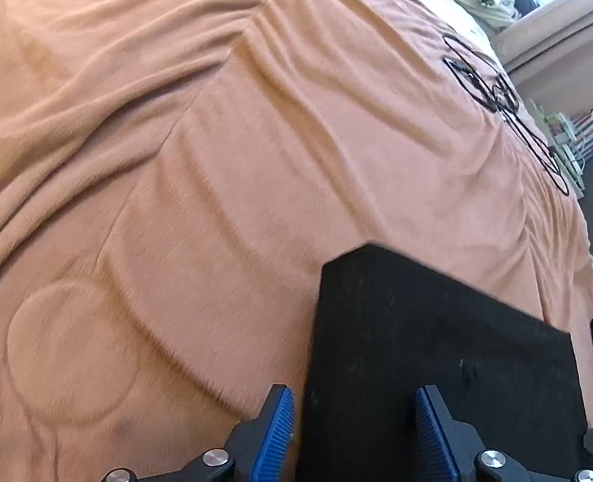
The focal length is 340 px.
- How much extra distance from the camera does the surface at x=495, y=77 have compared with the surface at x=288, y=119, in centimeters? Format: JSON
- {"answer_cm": 37.4}
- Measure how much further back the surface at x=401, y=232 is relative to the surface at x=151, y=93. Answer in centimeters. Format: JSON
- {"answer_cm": 5.1}
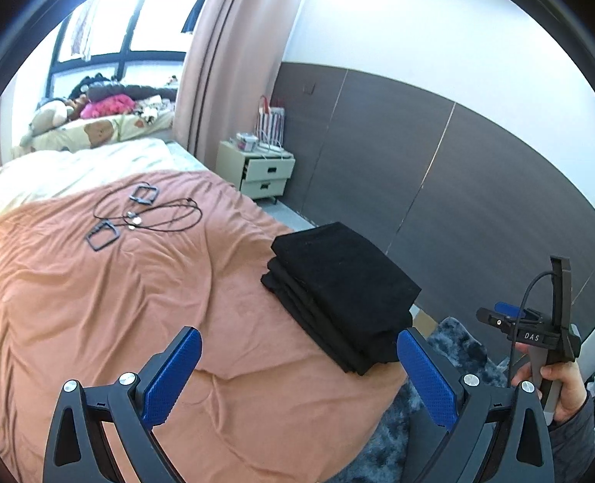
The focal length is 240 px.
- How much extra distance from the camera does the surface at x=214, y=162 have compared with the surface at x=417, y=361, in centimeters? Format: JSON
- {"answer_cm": 150.2}
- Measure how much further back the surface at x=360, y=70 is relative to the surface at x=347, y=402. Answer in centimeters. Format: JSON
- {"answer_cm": 80.8}
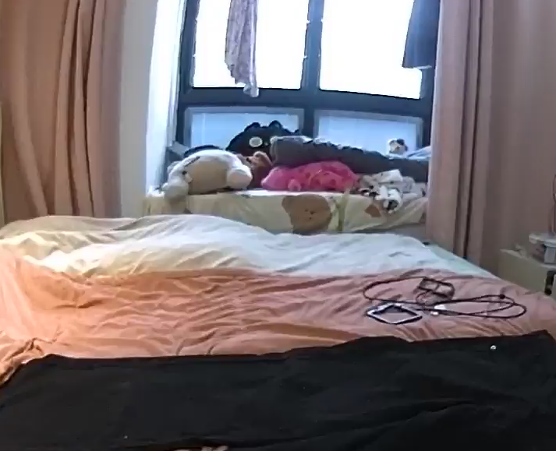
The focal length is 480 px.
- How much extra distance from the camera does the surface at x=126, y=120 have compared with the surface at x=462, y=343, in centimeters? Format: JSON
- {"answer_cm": 109.3}
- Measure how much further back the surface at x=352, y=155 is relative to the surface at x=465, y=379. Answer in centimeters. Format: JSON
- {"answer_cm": 151.2}
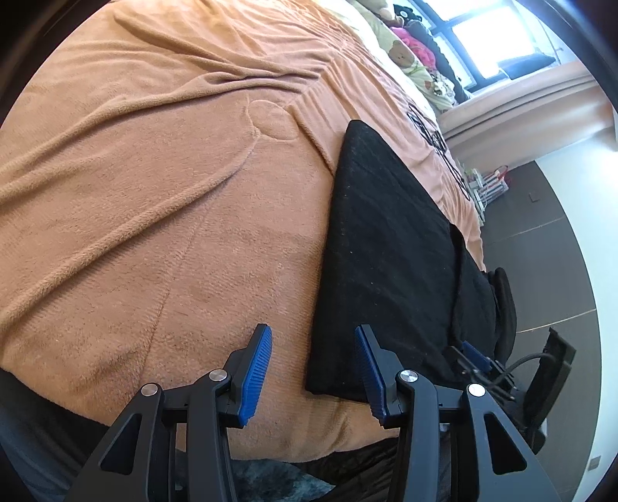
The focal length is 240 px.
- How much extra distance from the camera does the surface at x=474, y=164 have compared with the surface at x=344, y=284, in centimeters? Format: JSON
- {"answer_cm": 124.3}
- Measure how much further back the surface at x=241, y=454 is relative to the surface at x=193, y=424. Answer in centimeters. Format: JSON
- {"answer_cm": 4.3}
